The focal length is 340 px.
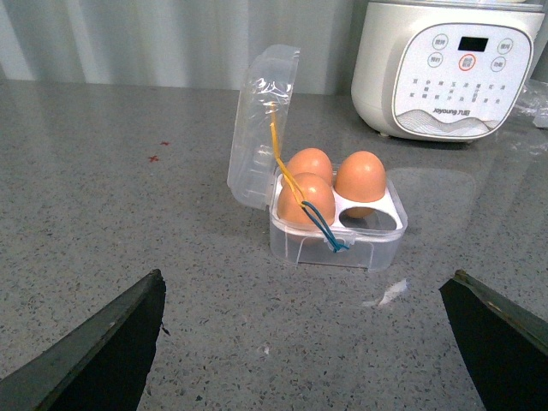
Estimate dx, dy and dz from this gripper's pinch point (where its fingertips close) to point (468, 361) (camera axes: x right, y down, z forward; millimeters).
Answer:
(43, 19, -12)

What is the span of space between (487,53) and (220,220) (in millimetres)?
355

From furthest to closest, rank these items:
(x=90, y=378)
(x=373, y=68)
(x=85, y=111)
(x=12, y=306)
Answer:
1. (x=85, y=111)
2. (x=373, y=68)
3. (x=12, y=306)
4. (x=90, y=378)

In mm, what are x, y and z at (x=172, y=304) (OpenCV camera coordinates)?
(-64, 59, 215)

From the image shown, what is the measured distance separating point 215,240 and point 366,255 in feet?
0.380

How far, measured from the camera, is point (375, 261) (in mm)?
241

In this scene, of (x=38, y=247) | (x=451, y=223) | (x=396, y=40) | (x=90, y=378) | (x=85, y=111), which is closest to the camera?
(x=90, y=378)

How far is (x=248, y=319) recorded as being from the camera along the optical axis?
20.7 centimetres

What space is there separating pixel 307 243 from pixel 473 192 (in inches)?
9.14

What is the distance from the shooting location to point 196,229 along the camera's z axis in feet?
0.920

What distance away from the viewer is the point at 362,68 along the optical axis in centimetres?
48.1

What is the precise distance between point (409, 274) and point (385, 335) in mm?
63

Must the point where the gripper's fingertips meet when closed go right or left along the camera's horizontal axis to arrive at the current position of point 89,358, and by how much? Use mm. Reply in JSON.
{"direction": "left", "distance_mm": 45}

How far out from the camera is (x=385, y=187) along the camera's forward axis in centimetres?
28.0

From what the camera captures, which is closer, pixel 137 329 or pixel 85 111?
pixel 137 329

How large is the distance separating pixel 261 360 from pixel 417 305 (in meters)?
0.110

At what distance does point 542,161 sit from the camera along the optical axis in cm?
44.8

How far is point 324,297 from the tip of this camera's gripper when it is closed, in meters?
0.132

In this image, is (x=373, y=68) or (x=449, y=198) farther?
(x=373, y=68)

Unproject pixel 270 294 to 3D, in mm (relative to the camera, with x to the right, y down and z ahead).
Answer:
(-2, 55, 226)

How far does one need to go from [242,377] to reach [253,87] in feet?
0.537

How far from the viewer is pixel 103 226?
0.279 meters

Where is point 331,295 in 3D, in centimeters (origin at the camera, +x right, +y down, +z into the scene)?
(3.9, 5.7, 22.7)

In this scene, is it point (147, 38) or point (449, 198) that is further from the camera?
point (147, 38)

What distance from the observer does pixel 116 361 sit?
74 millimetres

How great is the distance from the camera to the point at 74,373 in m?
0.062

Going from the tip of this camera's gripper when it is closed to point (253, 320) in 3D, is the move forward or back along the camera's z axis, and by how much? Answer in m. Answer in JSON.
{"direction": "forward", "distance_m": 0.105}
